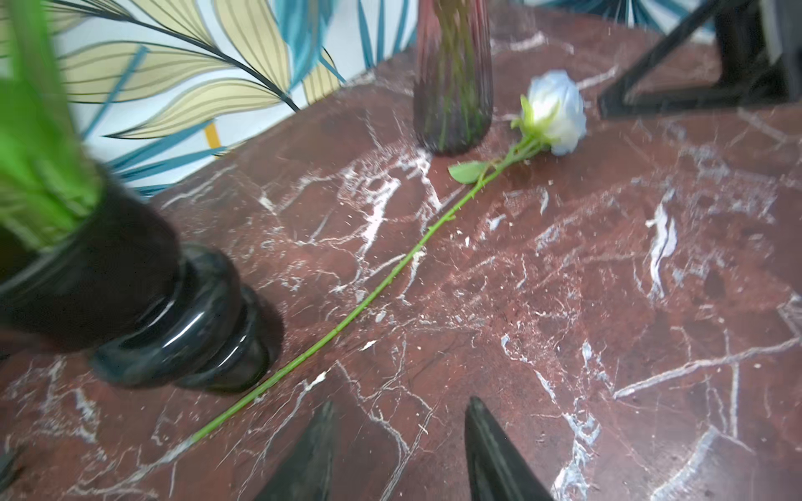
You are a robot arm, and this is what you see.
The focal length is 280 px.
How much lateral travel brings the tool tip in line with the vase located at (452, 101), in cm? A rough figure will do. right 6
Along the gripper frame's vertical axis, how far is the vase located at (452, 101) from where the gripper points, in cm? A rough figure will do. up 8
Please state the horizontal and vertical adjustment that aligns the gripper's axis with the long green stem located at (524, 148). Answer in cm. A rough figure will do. right 15; up 4
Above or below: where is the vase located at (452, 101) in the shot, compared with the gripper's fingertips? above
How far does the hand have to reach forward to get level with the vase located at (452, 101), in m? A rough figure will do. 0.30
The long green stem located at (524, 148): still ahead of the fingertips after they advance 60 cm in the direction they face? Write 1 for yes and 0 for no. 0
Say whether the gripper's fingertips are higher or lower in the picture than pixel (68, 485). higher
